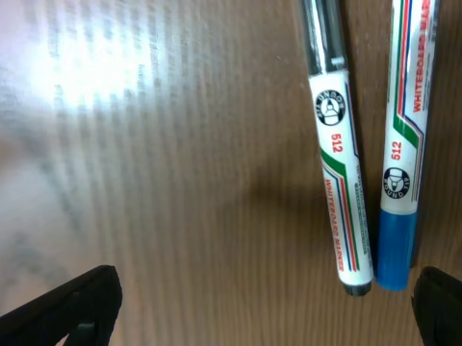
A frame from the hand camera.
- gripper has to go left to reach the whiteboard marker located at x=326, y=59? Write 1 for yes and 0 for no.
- 0
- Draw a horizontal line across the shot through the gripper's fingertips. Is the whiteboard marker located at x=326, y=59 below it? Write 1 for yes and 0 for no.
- 0.
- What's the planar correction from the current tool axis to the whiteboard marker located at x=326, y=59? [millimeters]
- The gripper should go 23mm to the right and 60mm up.
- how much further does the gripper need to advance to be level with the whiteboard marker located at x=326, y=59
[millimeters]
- About 48mm along the axis.
